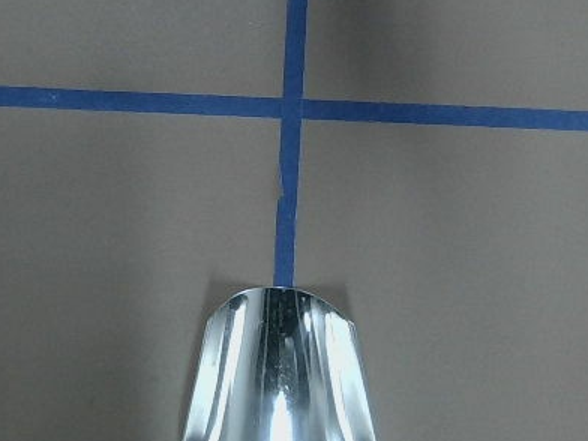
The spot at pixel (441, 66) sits 35.5 cm from the camera.
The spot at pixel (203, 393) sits 33.5 cm from the camera.
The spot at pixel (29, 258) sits 33.7 cm from the camera.
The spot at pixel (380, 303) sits 35.6 cm from the camera.
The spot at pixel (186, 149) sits 34.3 cm from the camera.
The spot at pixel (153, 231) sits 34.3 cm from the camera.
